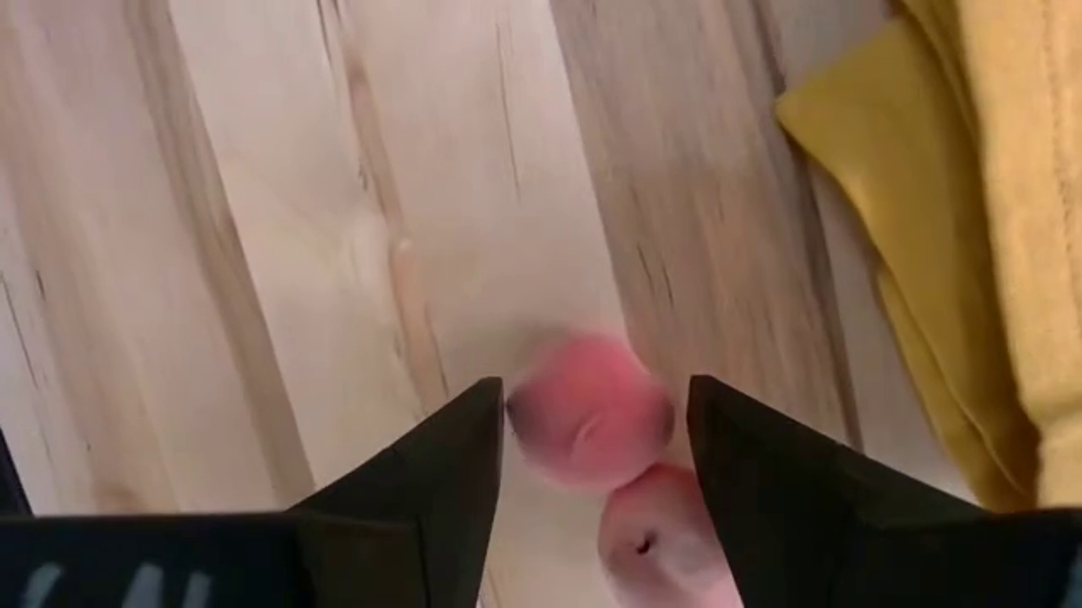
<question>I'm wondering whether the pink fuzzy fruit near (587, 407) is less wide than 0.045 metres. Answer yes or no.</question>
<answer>yes</answer>
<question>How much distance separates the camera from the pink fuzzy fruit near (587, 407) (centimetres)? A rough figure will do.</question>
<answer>around 11 centimetres</answer>
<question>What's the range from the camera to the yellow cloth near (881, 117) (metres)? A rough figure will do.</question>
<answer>around 0.10 metres</answer>
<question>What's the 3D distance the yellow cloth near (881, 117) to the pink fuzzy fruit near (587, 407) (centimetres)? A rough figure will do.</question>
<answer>around 8 centimetres</answer>
